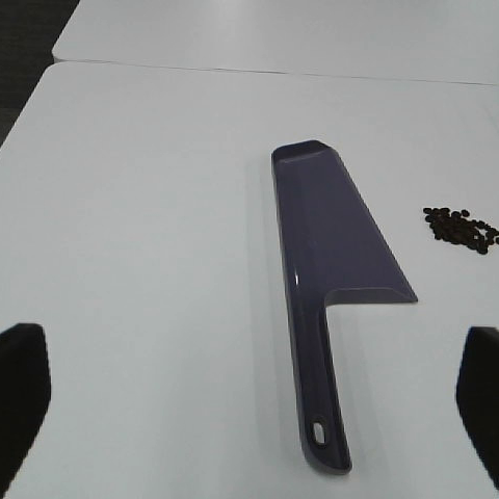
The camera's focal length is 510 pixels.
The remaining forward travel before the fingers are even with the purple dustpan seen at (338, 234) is 13 in.
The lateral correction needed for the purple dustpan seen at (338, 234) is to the right.
